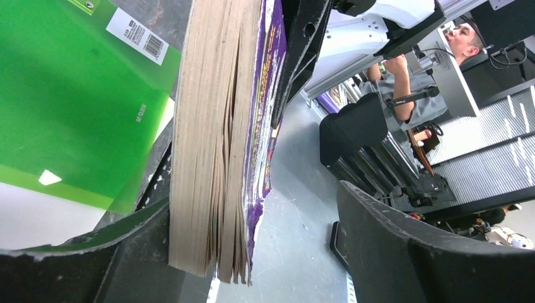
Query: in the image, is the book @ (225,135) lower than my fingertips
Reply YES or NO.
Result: NO.
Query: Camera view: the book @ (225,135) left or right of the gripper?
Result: The book @ (225,135)? left.
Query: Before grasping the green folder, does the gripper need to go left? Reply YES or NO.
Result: YES.
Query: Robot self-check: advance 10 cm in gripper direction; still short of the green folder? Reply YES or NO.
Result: YES.
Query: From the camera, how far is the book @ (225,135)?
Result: 10.1 cm, roughly.
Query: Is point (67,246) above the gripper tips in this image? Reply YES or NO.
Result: NO.
